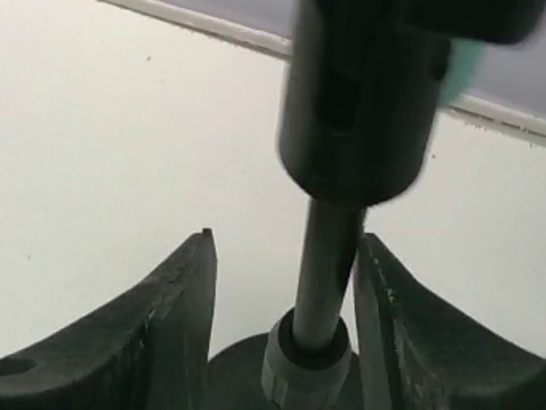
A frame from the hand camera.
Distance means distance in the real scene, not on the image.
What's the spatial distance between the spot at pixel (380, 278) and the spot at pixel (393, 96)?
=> That's roughly 1.5 in.
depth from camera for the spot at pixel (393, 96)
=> Maybe 3.3 in.
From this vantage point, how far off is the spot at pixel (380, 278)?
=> I'd estimate 4.3 in.
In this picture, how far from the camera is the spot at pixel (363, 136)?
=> That's 3.5 in.
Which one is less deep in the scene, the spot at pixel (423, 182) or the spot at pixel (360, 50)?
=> The spot at pixel (360, 50) is closer.
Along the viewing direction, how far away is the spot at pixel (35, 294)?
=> Roughly 13.1 in.
